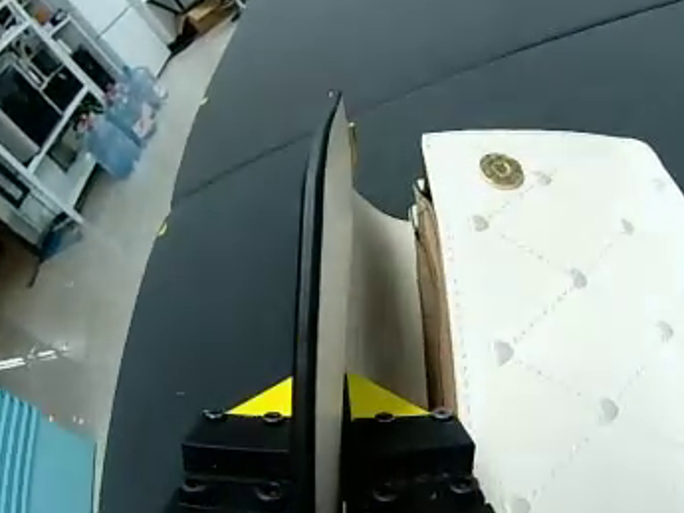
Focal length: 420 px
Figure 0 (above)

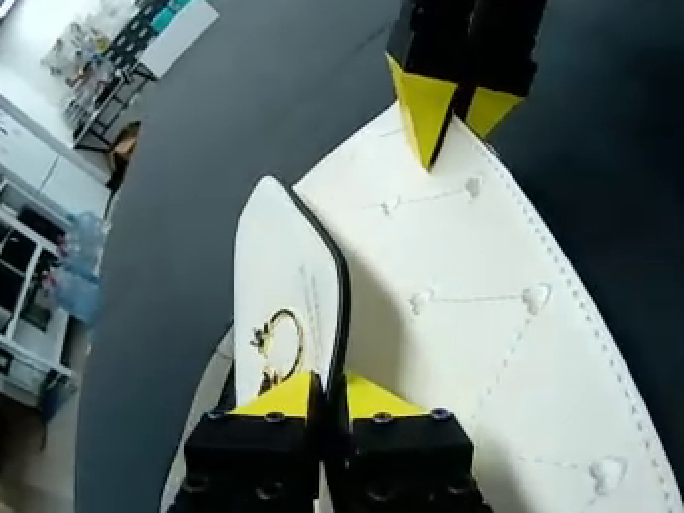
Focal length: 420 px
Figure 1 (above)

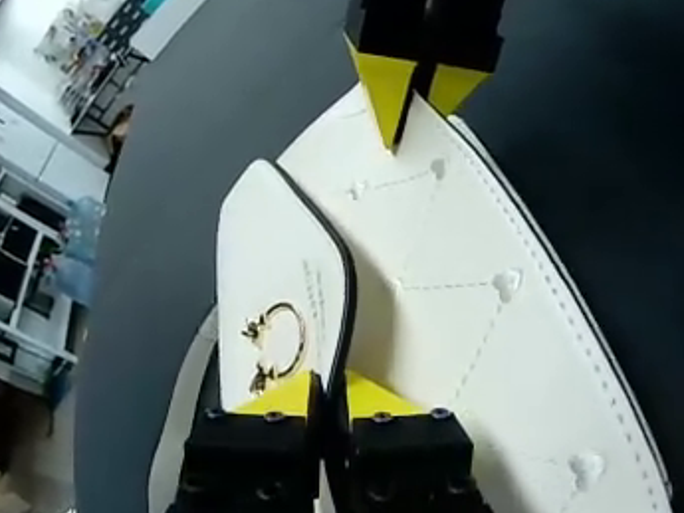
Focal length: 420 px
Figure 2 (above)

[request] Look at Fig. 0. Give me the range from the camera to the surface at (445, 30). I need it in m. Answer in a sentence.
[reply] I'd say 0.41 meters.
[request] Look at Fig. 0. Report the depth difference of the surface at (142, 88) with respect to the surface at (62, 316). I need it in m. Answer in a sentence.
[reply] That's about 0.86 meters.
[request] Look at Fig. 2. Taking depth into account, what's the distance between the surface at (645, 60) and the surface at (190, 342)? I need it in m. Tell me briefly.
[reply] About 0.33 meters, straight-line.
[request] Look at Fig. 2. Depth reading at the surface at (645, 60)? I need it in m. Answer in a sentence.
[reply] It's 0.14 meters away.
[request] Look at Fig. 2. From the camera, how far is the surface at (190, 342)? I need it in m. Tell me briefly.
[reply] Estimated at 0.28 meters.
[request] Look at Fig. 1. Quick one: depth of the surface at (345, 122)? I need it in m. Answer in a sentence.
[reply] The depth is 0.31 meters.
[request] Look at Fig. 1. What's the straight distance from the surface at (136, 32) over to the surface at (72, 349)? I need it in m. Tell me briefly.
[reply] Close to 3.61 meters.
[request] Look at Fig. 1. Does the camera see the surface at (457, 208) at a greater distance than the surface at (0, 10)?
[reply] no
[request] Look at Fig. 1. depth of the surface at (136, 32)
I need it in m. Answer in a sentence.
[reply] It's roughly 4.01 meters from the lens.
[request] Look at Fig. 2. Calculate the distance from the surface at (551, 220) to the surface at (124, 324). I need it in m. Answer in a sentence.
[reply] I get 0.39 meters.
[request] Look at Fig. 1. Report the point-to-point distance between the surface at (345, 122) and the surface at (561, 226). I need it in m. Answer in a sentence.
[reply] I'd say 0.20 meters.
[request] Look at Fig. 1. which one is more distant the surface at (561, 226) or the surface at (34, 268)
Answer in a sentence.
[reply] The surface at (34, 268) is farther.
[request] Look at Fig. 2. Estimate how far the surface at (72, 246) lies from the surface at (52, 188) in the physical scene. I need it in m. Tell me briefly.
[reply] Estimated: 1.15 meters.
